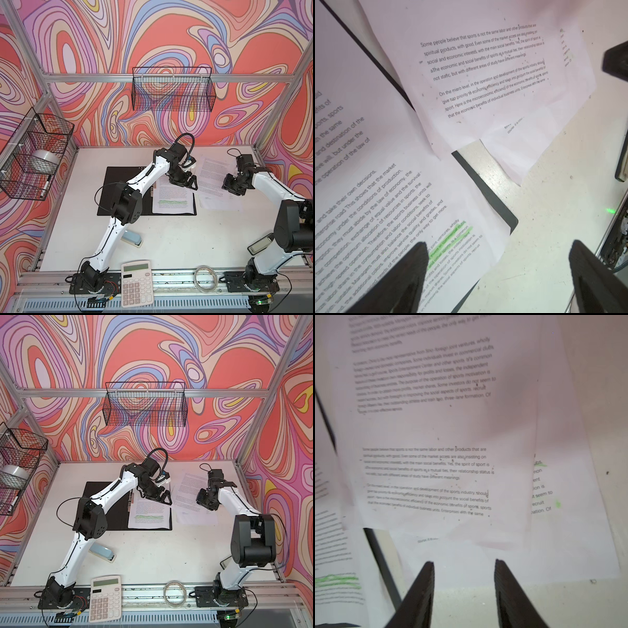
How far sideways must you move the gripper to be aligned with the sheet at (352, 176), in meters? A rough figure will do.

left: 0.11

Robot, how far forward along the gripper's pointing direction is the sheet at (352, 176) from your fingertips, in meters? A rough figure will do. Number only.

0.05

